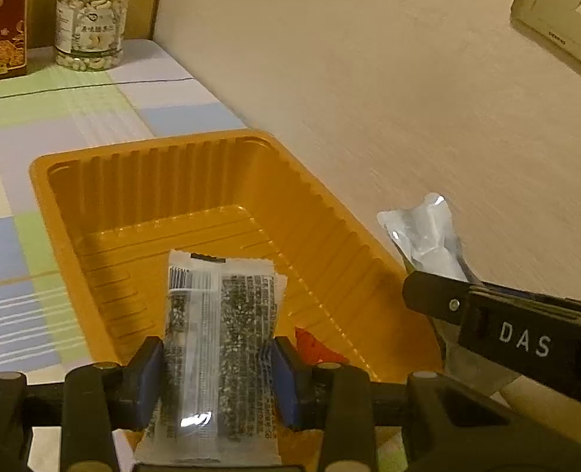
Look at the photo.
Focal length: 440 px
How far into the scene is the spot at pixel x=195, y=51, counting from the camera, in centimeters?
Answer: About 57.5 cm
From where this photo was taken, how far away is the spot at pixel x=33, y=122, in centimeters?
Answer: About 40.5 cm
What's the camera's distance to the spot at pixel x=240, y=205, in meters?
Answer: About 0.403 m
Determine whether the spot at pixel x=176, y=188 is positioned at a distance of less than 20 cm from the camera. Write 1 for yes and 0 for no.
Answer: 0
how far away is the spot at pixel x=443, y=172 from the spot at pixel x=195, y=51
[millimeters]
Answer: About 399 mm
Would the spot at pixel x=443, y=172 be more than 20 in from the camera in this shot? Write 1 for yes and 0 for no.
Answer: 0
